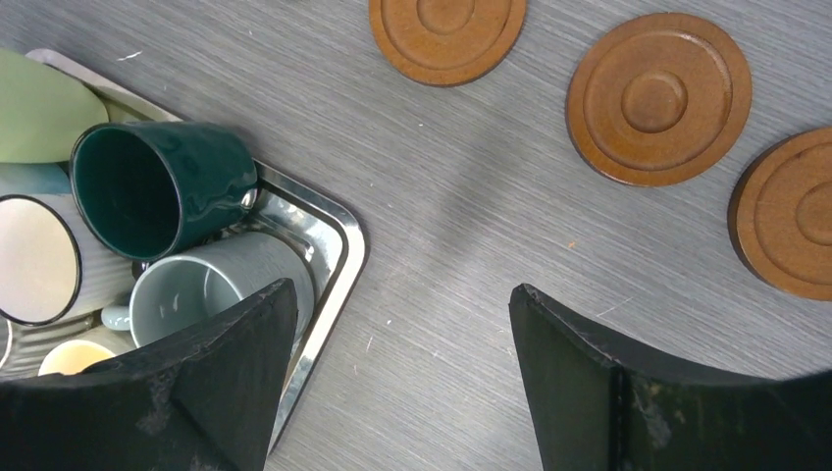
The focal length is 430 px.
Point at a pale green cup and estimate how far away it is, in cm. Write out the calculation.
Position in the image: (50, 107)
Opposite edges: (53, 69), (53, 161)
Size in pixels = 161 − 69 = 92 px
True size ≈ 6.9 cm
Depth = focal length × true size / size in pixels = 430 × 6.9 / 92 = 32.2 cm
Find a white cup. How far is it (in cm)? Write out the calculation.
Position in the image: (65, 277)
Opposite edges: (67, 194), (67, 319)
Size in pixels = 319 − 194 = 125 px
True size ≈ 8.3 cm
Depth = focal length × true size / size in pixels = 430 × 8.3 / 125 = 28.6 cm
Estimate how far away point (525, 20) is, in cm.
28.9
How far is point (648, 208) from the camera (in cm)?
29.0
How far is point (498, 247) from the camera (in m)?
0.313
